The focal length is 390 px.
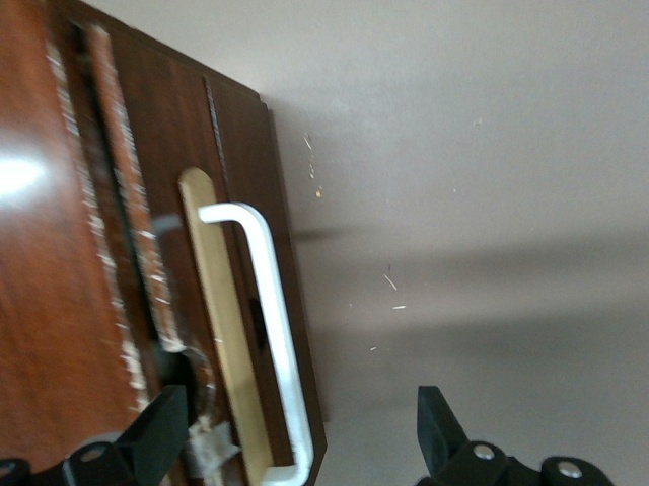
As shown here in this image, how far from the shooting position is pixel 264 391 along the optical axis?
24.2cm

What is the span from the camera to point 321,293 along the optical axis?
36.4 centimetres

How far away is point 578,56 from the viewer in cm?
28.7

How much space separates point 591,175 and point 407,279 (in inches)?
6.45

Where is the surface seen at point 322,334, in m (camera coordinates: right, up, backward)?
(-0.004, -0.083, -0.372)

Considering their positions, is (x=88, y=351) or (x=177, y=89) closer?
(x=88, y=351)

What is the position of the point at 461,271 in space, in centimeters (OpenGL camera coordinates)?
(11.4, -2.1, -33.3)

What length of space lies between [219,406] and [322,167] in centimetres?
21.5

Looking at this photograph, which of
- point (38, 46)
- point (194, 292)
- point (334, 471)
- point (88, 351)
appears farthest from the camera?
point (334, 471)

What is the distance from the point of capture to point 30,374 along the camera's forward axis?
177 millimetres

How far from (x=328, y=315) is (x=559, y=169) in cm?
22.7

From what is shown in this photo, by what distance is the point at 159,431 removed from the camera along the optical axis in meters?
0.127

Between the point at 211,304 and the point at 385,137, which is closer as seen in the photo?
the point at 211,304

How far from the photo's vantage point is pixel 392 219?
1.109 feet

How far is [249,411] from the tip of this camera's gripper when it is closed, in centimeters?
7.3

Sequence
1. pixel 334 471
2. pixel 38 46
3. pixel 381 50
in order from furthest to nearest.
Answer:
pixel 334 471, pixel 381 50, pixel 38 46

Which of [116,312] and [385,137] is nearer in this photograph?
[116,312]

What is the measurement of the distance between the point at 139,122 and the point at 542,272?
12.09 inches

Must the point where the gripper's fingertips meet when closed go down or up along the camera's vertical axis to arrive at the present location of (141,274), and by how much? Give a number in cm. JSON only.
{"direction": "up", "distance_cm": 5.0}

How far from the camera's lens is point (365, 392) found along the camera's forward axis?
14.70 inches

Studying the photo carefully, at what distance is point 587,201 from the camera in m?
0.303

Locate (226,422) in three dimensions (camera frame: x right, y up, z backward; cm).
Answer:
(-5.2, -9.0, -20.1)

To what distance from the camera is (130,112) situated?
0.536 feet

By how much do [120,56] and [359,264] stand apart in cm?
24.1

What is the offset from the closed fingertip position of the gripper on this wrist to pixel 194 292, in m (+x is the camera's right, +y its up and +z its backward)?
(-0.055, 0.040, -0.027)

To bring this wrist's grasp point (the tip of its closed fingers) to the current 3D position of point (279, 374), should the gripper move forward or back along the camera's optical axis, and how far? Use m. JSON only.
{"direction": "forward", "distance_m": 0.047}

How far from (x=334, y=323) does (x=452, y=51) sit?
250mm
